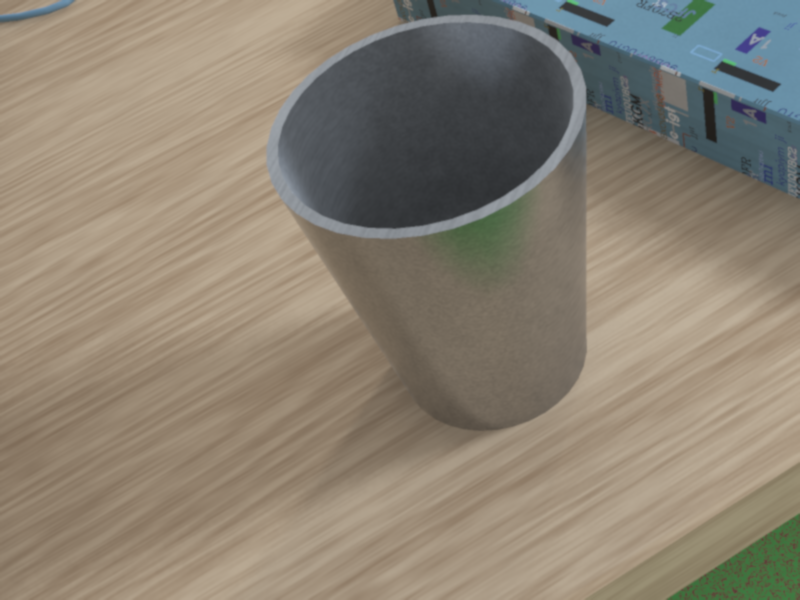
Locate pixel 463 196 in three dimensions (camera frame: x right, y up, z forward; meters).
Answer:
(0.019, 0.030, 0.357)

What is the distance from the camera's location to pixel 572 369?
343 mm

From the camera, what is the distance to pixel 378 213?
348 mm

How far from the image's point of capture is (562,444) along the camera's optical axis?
33.8 cm

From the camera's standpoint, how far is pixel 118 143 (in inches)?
18.84

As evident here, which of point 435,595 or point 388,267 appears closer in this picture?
point 388,267

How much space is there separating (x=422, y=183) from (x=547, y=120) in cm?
4.7

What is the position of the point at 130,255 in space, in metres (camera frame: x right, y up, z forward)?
(-0.096, 0.016, 0.434)

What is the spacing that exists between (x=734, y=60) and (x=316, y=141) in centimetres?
13.9

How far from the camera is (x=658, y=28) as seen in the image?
0.39 meters

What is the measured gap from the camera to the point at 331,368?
37.7 centimetres

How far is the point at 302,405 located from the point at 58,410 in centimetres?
8.4

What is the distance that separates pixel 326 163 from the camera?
0.33m

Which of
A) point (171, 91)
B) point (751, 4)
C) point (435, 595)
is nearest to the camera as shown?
point (435, 595)

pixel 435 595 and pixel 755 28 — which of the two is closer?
pixel 435 595

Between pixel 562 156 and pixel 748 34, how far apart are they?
138mm

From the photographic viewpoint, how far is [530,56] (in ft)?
1.02

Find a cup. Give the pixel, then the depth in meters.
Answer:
(436, 158), 0.348 meters
